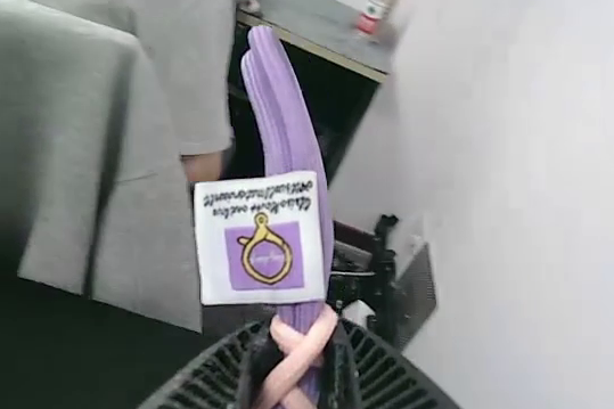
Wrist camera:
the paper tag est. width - 3.1 centimeters
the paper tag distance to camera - 12.2 centimeters
